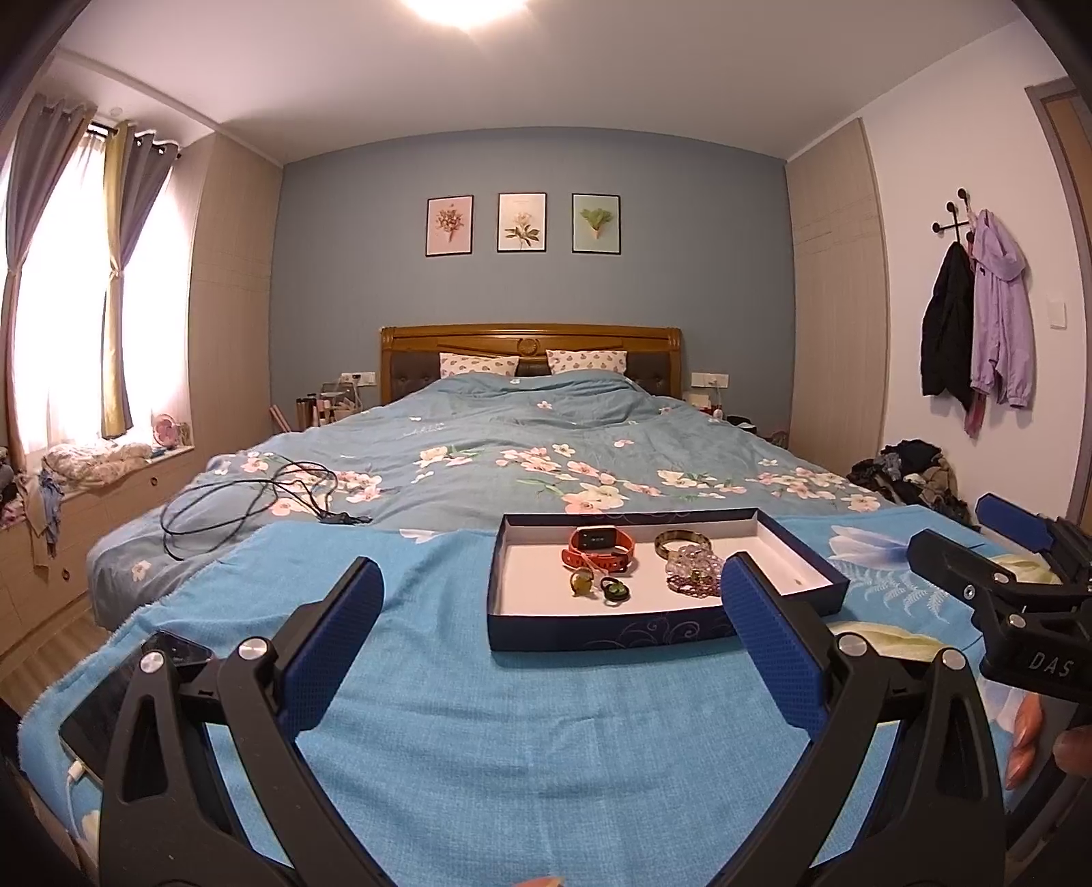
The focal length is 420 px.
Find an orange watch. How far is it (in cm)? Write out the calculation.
Position in the image: (608, 537)
Edges: (569, 544), (633, 551)
Size in pixels = sqrt((633 - 569)^2 + (551 - 544)^2) = 64 px
True size ≈ 6.7 cm
Depth = focal length * true size / size in pixels = 420 * 6.7 / 64 = 44.0 cm
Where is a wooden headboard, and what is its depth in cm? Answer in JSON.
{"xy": [407, 349], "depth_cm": 238.8}
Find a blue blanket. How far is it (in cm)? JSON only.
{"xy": [471, 765], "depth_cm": 16.7}
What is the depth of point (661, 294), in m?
2.422
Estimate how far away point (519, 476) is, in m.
0.774
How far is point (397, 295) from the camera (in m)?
2.406
